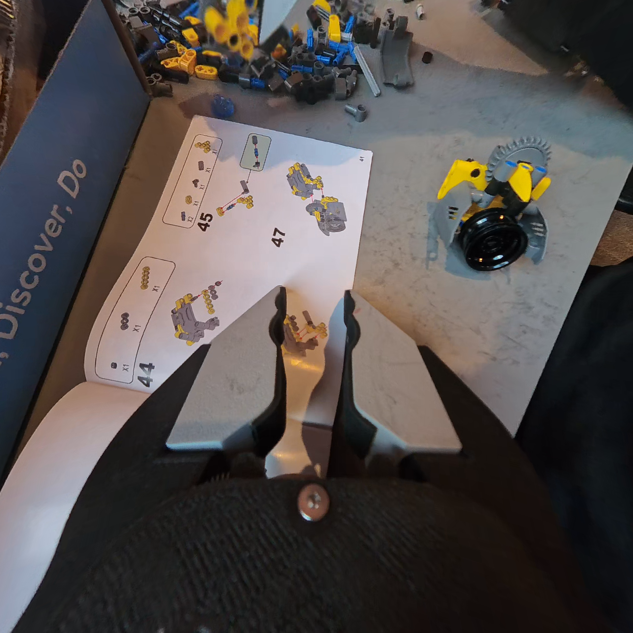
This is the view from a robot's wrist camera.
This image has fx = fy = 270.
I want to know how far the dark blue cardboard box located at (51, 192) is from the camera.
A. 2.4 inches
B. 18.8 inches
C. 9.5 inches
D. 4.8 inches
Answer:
D
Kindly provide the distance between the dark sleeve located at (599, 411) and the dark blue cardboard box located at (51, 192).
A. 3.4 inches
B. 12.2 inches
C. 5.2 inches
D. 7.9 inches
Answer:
B
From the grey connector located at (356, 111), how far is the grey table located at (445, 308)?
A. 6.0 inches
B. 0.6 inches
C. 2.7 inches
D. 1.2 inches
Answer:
A
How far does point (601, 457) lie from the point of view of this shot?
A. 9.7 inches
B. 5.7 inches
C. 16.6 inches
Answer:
B
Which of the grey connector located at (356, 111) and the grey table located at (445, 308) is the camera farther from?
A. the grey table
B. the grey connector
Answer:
B
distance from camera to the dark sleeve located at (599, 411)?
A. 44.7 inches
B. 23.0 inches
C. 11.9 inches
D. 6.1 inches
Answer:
D
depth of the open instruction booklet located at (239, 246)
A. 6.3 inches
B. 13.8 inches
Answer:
A
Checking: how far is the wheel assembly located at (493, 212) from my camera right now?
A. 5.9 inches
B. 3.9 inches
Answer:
A
